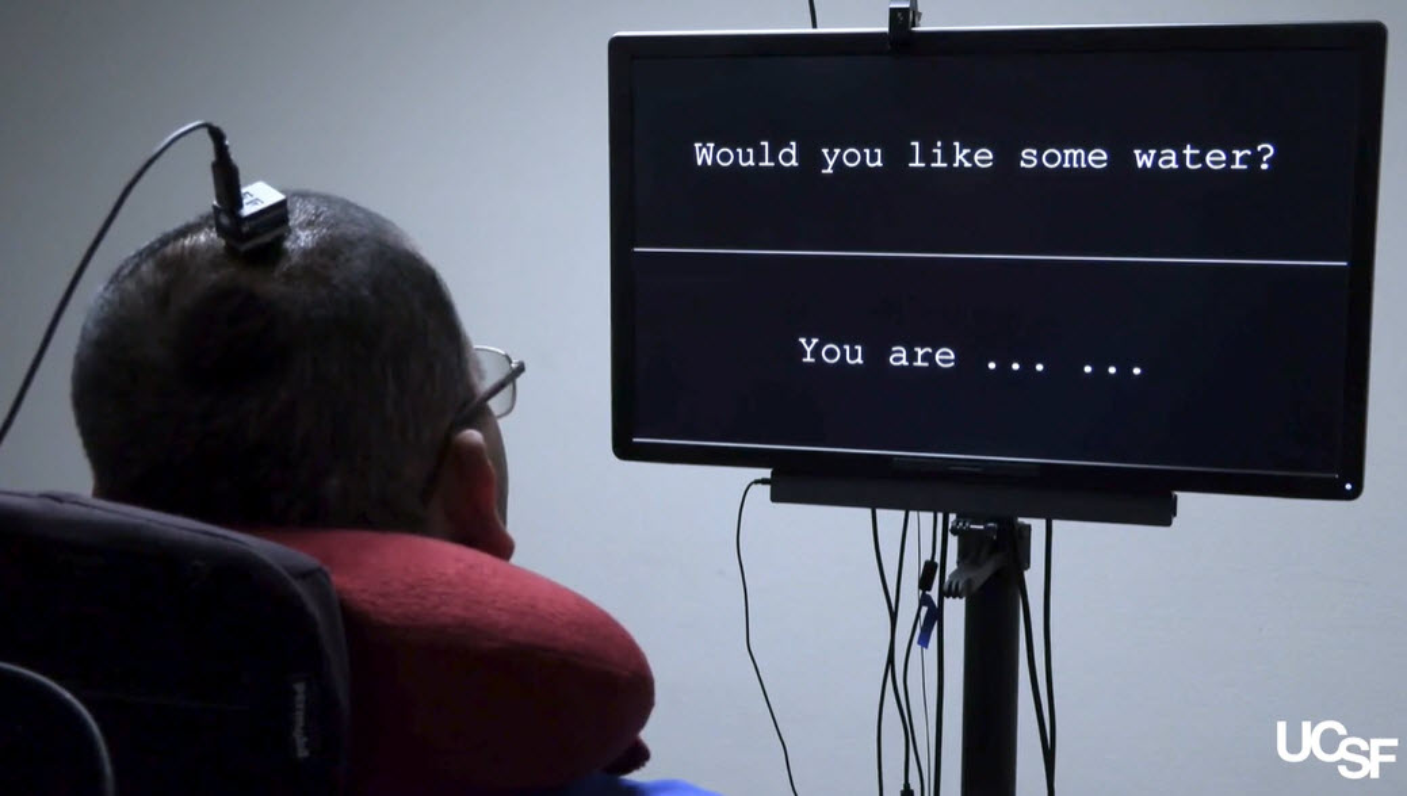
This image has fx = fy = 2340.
### How far into the scene is the connector on head at x=244, y=206, counting from the camera? (in m)
1.21

### How far into the scene is the computer monitor, counting from the camera? (in m)
1.57

### What's the physical length of the computer monitor? (in m)
0.51

### Is the connector on head at x=244, y=206 more than 0.06 metres wide, edge to edge? Yes or no?
no

